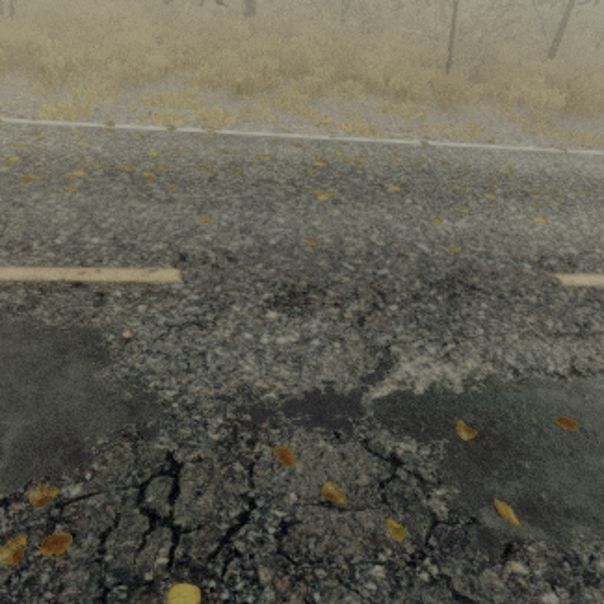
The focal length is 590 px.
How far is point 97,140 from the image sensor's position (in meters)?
6.88

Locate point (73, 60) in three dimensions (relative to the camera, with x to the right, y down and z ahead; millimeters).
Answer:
(-3815, -4024, 9099)

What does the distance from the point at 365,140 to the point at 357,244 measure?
3237mm

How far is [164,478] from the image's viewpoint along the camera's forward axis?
11.1 feet

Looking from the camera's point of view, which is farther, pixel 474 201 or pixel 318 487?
pixel 474 201

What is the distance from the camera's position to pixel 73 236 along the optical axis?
4.99 meters

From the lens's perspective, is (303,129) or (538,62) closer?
(303,129)

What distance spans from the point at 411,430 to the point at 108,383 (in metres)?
1.92

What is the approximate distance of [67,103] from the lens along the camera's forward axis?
7943mm

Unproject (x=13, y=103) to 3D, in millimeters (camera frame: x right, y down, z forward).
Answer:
(-4200, -2887, 7958)

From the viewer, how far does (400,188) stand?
692cm

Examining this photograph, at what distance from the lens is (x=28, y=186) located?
18.3ft

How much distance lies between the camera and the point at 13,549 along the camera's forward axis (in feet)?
9.57

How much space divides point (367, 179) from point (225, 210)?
205cm

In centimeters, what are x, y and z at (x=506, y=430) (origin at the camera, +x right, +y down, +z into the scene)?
(128, 77, 414)

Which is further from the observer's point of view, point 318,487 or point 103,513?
point 318,487

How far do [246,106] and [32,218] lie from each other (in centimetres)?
482

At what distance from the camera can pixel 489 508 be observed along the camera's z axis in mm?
3663

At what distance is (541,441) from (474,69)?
36.1 feet

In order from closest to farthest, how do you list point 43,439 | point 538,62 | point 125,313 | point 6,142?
point 43,439 → point 125,313 → point 6,142 → point 538,62

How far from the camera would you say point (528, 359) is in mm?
4741

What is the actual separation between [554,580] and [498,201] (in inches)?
180

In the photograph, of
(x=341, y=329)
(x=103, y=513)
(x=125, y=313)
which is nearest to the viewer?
(x=103, y=513)
